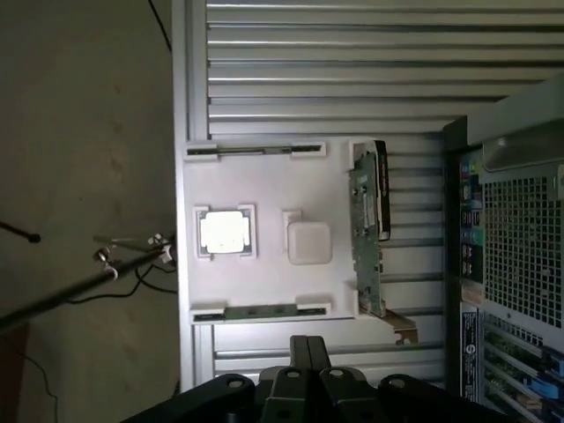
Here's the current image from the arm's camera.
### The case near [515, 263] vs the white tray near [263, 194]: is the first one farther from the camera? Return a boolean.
false

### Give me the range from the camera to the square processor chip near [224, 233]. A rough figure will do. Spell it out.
thirty-six centimetres

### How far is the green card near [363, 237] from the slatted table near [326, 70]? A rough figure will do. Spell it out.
nineteen centimetres

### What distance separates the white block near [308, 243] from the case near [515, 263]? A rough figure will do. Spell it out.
nineteen centimetres

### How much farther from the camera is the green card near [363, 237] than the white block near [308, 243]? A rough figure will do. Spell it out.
ten centimetres

